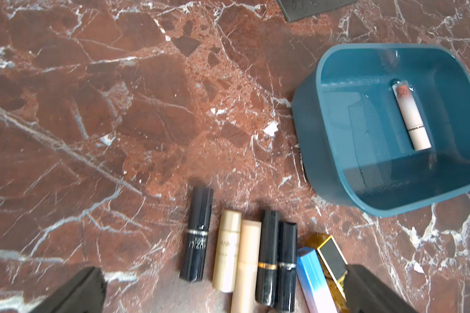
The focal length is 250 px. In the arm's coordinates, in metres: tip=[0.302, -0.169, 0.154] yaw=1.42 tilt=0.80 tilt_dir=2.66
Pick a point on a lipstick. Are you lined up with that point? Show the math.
Lipstick: at (202, 195)
Spot straight below the gripper: (172, 240)
Gap right in the image ≈ 0.023 m
Gap up in the image ≈ 0.037 m
Image right, in the arm's axes = (cos(yaw), sin(yaw)) = (cos(1.42), sin(1.42)) = (0.150, 0.989)
Image up, in the arm's axes = (-sin(yaw), cos(yaw)) = (-0.989, 0.150)
Move = gap right · image right + gap up · image up = 0.023 · (0.150, 0.989) + 0.037 · (-0.989, 0.150) = (-0.033, 0.028) m
Goal = tip + move = (0.302, -0.169) + (-0.033, 0.028) = (0.269, -0.141) m
Length of the move = √((-0.033)² + 0.028²) = 0.043 m
Lined up (within 0.02 m)? 0.043 ≥ 0.02, so no
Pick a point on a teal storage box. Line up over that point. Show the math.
Teal storage box: at (367, 169)
Spot straight below the gripper: (172, 240)
Gap right in the image ≈ 0.239 m
Gap up in the image ≈ 0.072 m
Image right, in the arm's axes = (cos(yaw), sin(yaw)) = (cos(1.42), sin(1.42)) = (0.150, 0.989)
Image up, in the arm's axes = (-sin(yaw), cos(yaw)) = (-0.989, 0.150)
Move = gap right · image right + gap up · image up = 0.239 · (0.150, 0.989) + 0.072 · (-0.989, 0.150) = (-0.035, 0.247) m
Goal = tip + move = (0.302, -0.169) + (-0.035, 0.247) = (0.267, 0.078) m
Length of the move = √((-0.035)² + 0.247²) = 0.249 m
Lined up before moving (within 0.02 m)? 0.249 ≥ 0.02, so no
